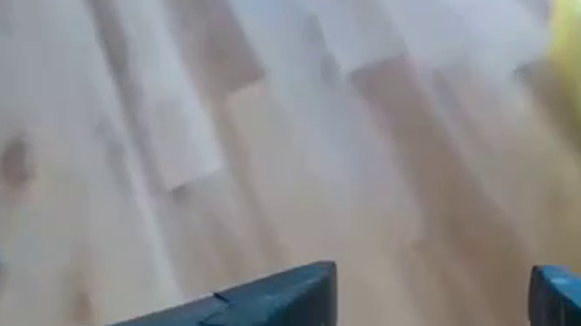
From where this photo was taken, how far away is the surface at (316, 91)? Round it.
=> Approximately 35 centimetres
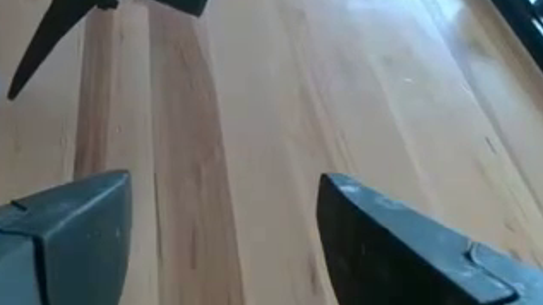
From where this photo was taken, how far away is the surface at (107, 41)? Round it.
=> Approximately 36 centimetres
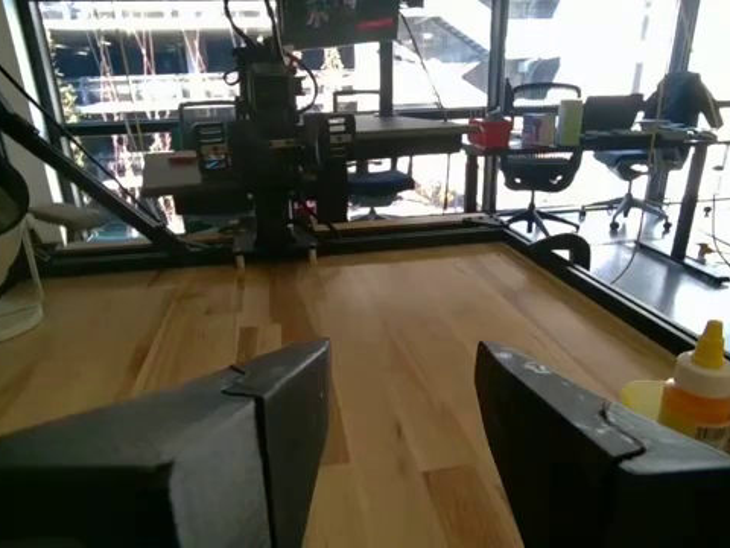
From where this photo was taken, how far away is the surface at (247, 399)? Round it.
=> Approximately 6 centimetres
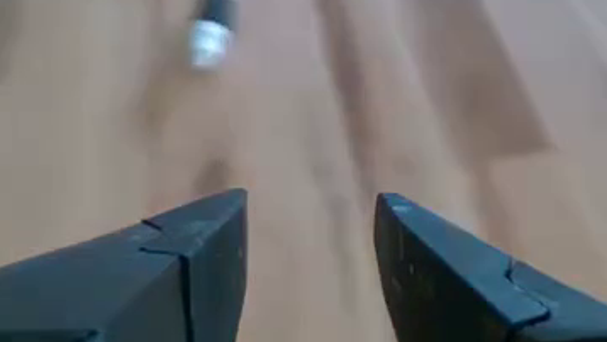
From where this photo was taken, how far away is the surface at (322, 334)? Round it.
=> Approximately 22 centimetres
